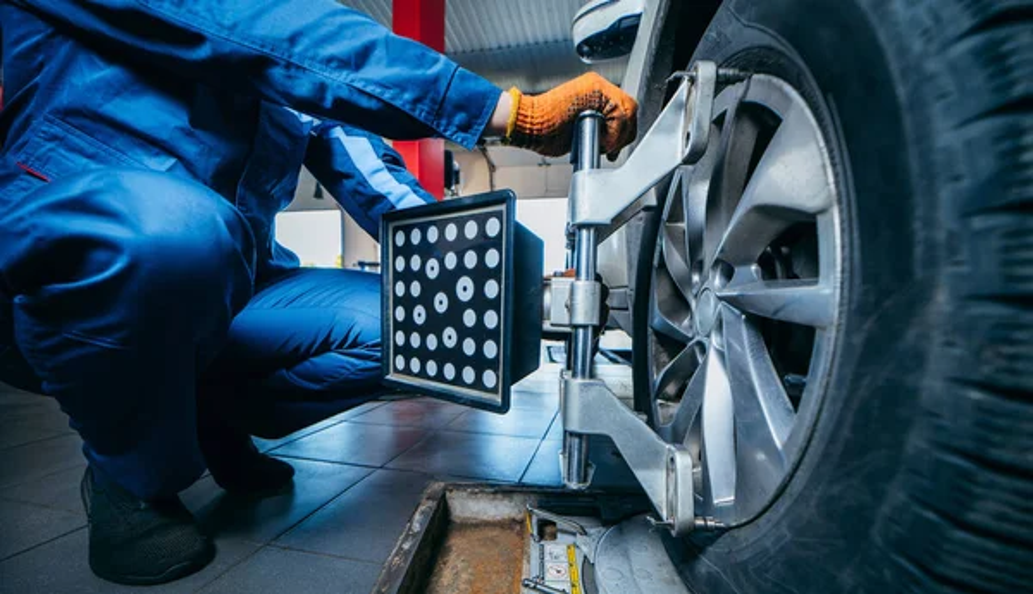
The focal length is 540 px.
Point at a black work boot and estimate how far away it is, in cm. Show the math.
Pixel: (140, 536)
Edge pixels: (83, 503), (202, 567)
Apparent size = sqrt((202 - 83)^2 + (567 - 503)^2) = 135 px
Physical size ≈ 16.6 cm
Depth = focal length * physical size / apparent size = 540 * 16.6 / 135 = 66.4 cm
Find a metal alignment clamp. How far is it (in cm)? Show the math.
Pixel: (586, 293)
Edge pixels: (655, 520), (679, 73)
Apparent size = sqrt((679 - 655)^2 + (520 - 73)^2) = 448 px
Physical size ≈ 44.3 cm
Depth = focal length * physical size / apparent size = 540 * 44.3 / 448 = 53.4 cm
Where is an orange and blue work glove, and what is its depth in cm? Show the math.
Pixel: (563, 112)
Edge pixels: (508, 123), (637, 109)
Apparent size = sqrt((637 - 508)^2 + (123 - 109)^2) = 130 px
Physical size ≈ 15.0 cm
Depth = focal length * physical size / apparent size = 540 * 15.0 / 130 = 62.3 cm
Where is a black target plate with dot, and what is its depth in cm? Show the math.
Pixel: (460, 300)
Edge pixels: (458, 200), (463, 403)
Apparent size = sqrt((463 - 458)^2 + (403 - 200)^2) = 203 px
Physical size ≈ 24.2 cm
Depth = focal length * physical size / apparent size = 540 * 24.2 / 203 = 64.4 cm
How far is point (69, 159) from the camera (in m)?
0.648
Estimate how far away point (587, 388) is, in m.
0.547
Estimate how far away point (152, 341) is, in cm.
62.1
